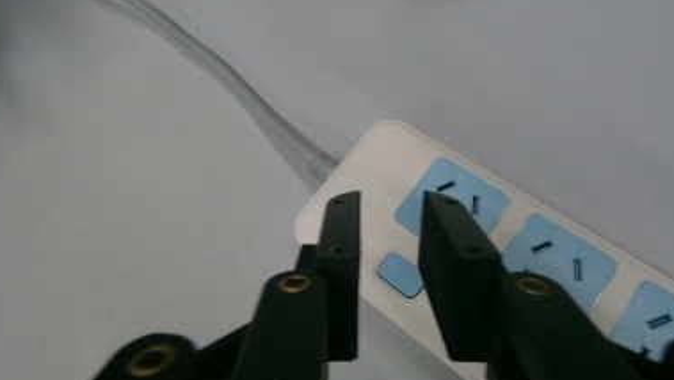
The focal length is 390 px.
**If I'm looking through this camera, how far away is the small blue switch at pixel <401, 274>?**
5.8 inches

**If I'm looking through this camera, how far away is the spot at pixel <196, 119>?**
9.1 inches

**If I'm looking through this camera, how far away is the spot at pixel <450, 260>?**
3.1 inches

**If I'm looking through this camera, how far away is the spot at pixel <4, 142>?**
10.2 inches

**If I'm looking through this camera, how far away is the spot at pixel <395, 359>?**
6.4 inches

**If I'm looking through this camera, how far away is the spot at pixel <13, 160>?**
9.9 inches

**Report the point-to-point distance between the small blue switch at pixel <401, 274> and the spot at pixel <4, 142>.**
10.7 inches

